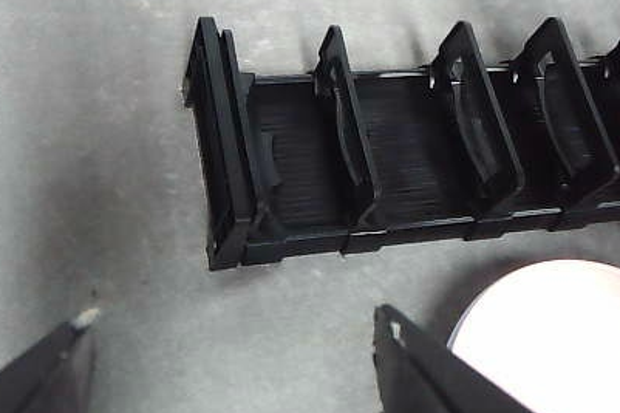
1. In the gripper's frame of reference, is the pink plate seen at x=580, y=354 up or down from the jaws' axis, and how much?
It's 0.184 metres down in the gripper's frame.
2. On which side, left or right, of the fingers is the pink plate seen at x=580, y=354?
Pretty sure it's right.
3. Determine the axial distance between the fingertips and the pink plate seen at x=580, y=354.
Roughly 0.248 metres ahead of the tips.
